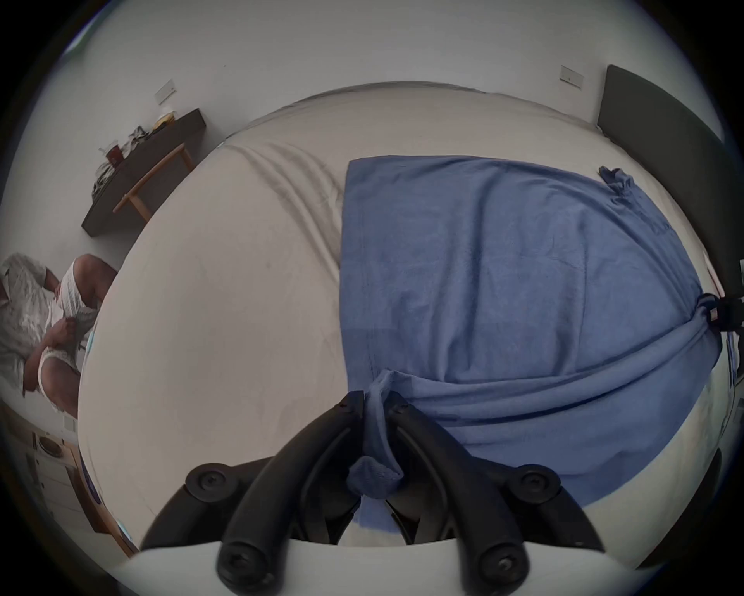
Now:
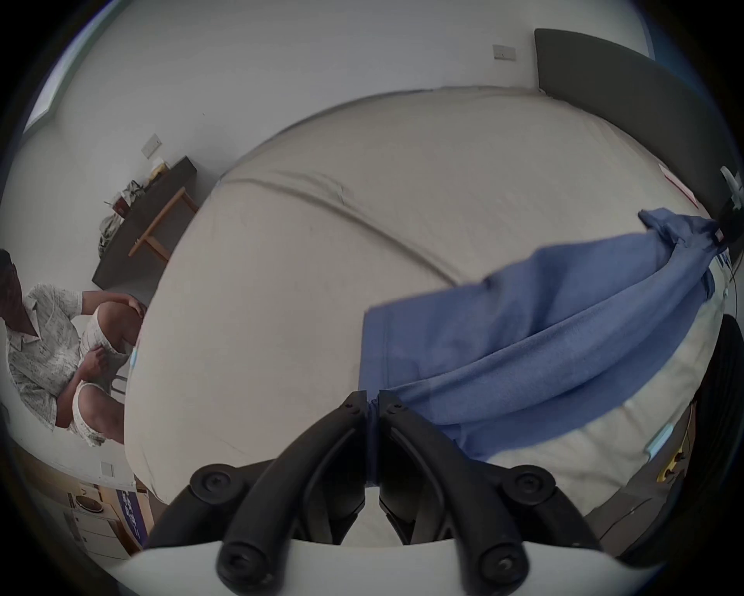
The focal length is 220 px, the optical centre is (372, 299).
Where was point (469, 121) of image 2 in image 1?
[533, 142]
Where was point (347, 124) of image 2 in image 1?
[378, 105]
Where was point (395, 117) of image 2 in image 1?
[439, 110]
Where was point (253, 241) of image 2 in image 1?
[202, 251]
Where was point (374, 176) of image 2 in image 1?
[392, 189]
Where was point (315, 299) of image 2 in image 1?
[241, 416]
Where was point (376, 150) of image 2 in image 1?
[405, 147]
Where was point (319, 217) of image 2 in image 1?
[286, 245]
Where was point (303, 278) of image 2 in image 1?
[232, 364]
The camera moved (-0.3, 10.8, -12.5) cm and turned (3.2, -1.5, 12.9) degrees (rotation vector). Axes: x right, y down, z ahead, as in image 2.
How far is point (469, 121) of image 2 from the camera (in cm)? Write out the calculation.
In image 1: (533, 142)
Lens distortion: too large to triangulate
Depth by eye ≈ 42.7 cm
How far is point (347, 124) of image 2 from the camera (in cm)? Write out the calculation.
In image 1: (378, 105)
Lens distortion: too large to triangulate
Depth by eye ≈ 62.9 cm
